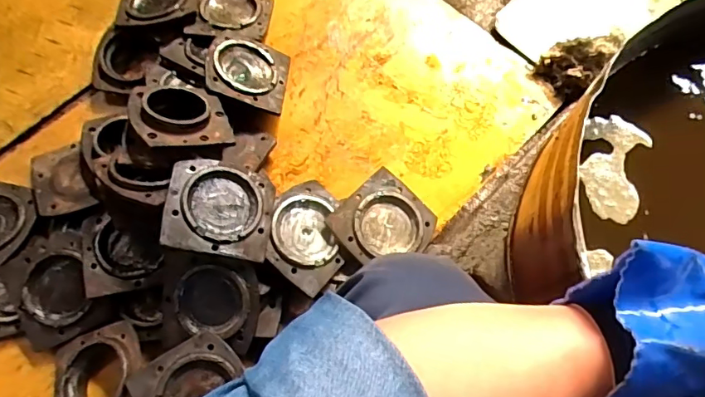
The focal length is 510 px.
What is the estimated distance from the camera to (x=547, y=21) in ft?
3.429

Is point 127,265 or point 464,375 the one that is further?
point 127,265

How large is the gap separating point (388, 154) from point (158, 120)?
1.351 ft

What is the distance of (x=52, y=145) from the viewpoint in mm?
1136

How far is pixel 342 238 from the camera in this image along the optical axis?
2.804 feet

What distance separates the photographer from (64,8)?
3.919 feet

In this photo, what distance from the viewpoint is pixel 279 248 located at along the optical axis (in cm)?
82.7

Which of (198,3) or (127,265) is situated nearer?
(127,265)

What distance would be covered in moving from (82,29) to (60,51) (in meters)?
0.072

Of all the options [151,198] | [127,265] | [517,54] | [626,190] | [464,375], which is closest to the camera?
[464,375]

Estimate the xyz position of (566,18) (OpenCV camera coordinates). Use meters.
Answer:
(0.444, -0.372, 1.048)

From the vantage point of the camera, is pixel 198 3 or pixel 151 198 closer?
pixel 151 198

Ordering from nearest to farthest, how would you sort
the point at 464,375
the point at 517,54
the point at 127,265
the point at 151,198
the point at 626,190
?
the point at 464,375, the point at 626,190, the point at 151,198, the point at 127,265, the point at 517,54

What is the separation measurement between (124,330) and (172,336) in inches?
3.47

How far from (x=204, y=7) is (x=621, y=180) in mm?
904

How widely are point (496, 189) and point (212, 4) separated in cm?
71.7

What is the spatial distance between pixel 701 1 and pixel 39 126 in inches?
49.34

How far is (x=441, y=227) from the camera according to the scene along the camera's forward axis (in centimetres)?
88.8

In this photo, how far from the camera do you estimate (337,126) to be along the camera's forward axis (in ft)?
3.264

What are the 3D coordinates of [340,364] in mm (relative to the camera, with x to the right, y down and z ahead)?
(-6, 77, 235)

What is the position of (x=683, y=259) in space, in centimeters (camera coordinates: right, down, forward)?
(17.6, 3.2, 26.8)

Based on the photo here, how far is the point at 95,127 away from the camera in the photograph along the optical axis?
40.84 inches

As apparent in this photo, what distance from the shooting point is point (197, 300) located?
33.06 inches
